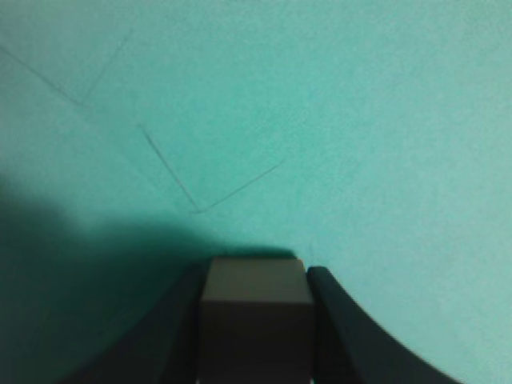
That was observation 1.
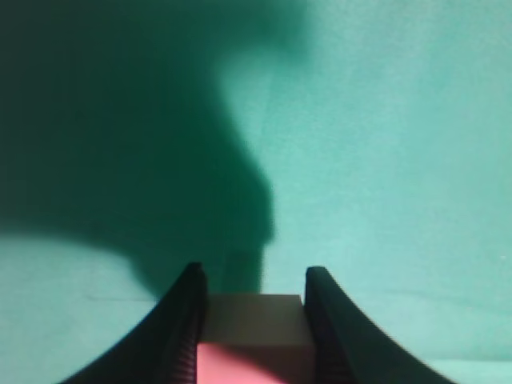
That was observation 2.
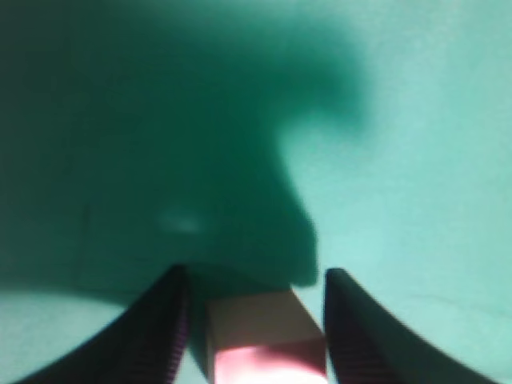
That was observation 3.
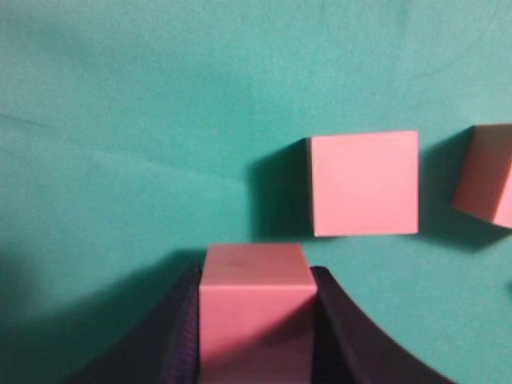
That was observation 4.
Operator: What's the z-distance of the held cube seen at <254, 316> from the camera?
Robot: 9.9 cm
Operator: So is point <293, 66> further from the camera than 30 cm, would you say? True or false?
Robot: False
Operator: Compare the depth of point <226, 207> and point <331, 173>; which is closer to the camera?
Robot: Point <331, 173>
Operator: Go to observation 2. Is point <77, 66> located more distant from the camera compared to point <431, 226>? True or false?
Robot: False
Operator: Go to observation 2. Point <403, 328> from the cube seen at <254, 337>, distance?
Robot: 9.3 cm
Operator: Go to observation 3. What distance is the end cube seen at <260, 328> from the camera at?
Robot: 10.9 cm
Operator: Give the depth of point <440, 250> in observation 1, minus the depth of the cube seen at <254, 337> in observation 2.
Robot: 2.7 cm
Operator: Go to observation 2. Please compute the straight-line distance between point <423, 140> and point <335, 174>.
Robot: 3.9 cm
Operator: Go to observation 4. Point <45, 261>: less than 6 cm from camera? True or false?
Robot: False
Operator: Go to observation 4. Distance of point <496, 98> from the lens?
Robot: 13.8 cm
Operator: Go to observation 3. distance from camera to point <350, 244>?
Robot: 13.4 cm
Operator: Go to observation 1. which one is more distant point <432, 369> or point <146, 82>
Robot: Point <146, 82>
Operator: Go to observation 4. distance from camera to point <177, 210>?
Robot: 14.9 cm
